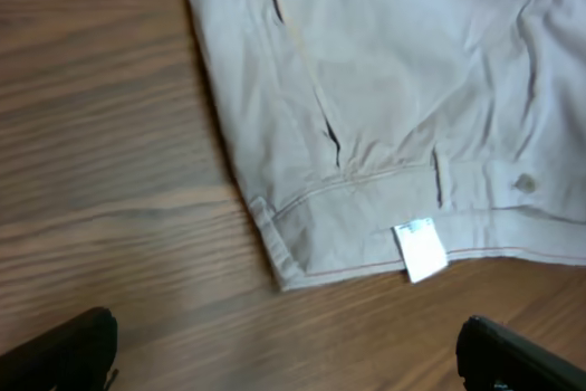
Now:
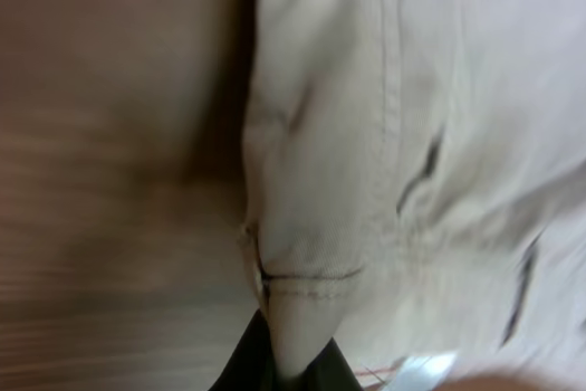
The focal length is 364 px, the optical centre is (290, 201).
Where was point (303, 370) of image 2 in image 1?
on the gripper
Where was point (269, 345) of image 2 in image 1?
on the gripper
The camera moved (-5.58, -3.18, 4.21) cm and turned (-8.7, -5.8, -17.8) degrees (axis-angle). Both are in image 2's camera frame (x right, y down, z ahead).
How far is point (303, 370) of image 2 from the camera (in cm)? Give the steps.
In image 1: it moves with the camera, so can't triangulate
Depth by eye ≈ 6.8 cm
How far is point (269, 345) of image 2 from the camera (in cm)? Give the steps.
In image 1: it moves with the camera, so can't triangulate
Depth by eye ≈ 7.3 cm
